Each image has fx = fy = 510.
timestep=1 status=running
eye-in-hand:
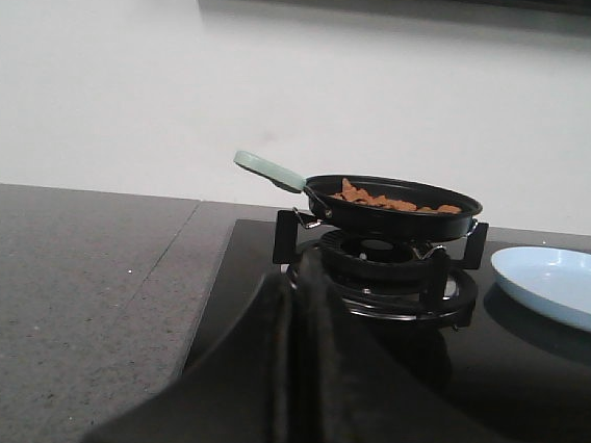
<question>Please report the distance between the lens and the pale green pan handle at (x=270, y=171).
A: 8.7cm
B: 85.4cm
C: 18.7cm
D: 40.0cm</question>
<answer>D</answer>
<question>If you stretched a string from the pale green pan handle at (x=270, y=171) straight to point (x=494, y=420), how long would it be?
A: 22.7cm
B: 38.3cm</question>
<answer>A</answer>
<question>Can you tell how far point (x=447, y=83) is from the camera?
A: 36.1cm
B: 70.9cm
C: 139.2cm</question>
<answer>B</answer>
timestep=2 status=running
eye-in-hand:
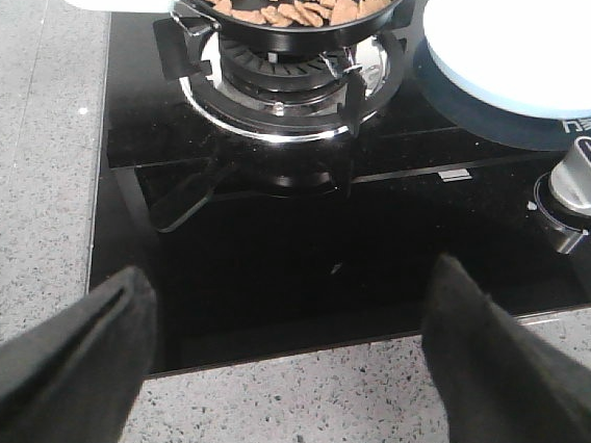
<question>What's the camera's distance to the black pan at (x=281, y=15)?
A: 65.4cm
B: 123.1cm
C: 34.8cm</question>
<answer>C</answer>
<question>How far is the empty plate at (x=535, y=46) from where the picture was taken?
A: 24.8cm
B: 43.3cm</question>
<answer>B</answer>
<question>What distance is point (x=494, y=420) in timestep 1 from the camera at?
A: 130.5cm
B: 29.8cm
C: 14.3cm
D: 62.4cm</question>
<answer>B</answer>
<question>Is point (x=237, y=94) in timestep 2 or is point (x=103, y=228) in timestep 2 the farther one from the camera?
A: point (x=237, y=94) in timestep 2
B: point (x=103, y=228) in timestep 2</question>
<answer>A</answer>
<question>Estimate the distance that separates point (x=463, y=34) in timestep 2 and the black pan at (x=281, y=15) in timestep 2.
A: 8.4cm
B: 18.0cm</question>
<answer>B</answer>
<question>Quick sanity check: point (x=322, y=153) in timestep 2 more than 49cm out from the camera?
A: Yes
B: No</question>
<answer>B</answer>
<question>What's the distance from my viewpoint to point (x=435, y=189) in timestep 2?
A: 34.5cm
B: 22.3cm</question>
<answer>A</answer>
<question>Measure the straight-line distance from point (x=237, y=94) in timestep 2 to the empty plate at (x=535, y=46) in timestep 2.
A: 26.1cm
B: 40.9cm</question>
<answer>A</answer>
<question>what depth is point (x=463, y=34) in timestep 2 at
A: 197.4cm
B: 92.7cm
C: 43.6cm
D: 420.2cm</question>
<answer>C</answer>
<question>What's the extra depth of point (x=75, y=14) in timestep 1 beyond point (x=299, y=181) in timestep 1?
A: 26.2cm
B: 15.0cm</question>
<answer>A</answer>
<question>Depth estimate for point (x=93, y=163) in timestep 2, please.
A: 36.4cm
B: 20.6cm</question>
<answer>A</answer>
